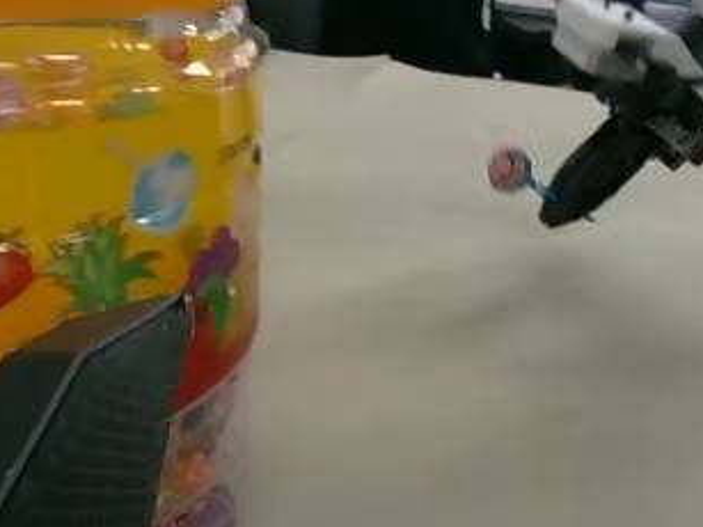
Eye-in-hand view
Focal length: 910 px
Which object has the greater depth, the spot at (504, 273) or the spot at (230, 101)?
The spot at (504, 273).
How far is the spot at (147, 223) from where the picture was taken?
186 millimeters.
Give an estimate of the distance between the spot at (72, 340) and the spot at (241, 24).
139 millimeters.
